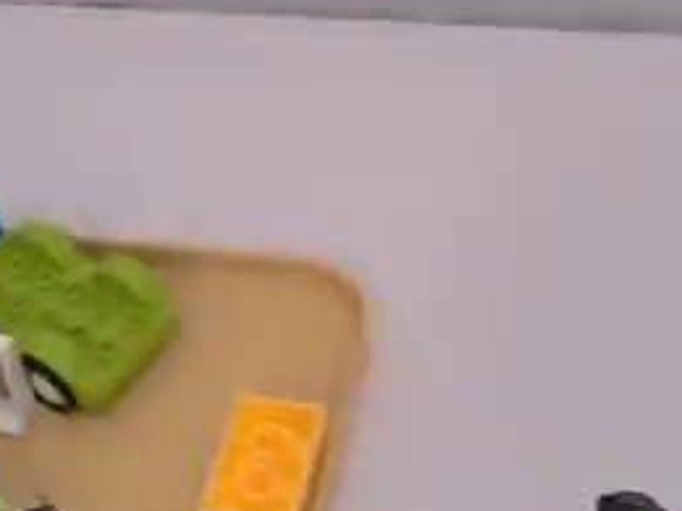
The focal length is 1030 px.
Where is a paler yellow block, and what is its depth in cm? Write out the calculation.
Position in the image: (274, 436)
Edges: (221, 451), (313, 473)
Span in the image = sqrt((313 - 221)^2 + (473 - 451)^2) = 95 px
True span ≈ 3.4 cm
Distance = focal length * true span / span in the image = 1030 * 3.4 / 95 = 36.9 cm
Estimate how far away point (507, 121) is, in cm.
49.4
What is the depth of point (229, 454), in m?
0.355
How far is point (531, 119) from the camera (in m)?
0.494
